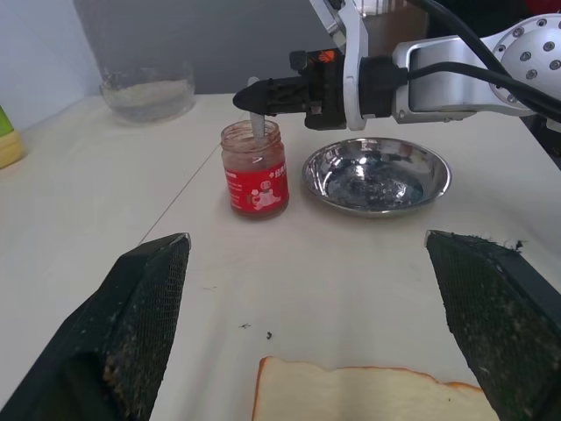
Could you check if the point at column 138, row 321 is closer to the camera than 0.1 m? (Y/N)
Y
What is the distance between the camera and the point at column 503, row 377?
0.068 m
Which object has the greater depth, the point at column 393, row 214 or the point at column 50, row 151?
The point at column 50, row 151
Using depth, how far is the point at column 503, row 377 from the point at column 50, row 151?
0.591 m
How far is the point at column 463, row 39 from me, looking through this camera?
0.208 m
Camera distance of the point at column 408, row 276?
0.254 m
